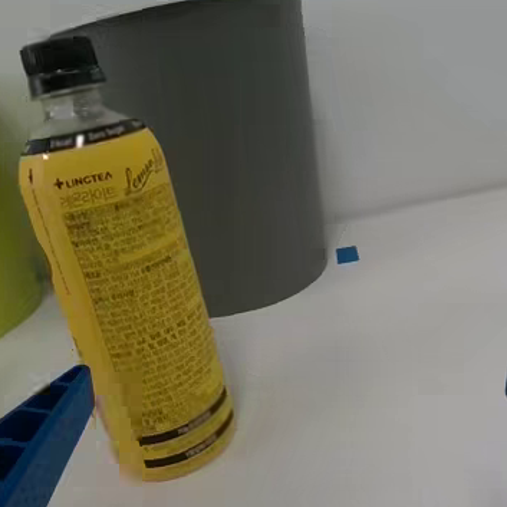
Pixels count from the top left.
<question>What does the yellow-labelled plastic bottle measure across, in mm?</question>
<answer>Around 58 mm, I'd say.</answer>
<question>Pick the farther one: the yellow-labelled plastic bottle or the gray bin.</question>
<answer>Farther: the gray bin</answer>
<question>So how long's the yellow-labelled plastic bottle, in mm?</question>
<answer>204 mm or so.</answer>
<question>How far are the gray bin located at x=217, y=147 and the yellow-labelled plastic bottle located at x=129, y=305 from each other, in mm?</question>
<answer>Estimated: 171 mm.</answer>
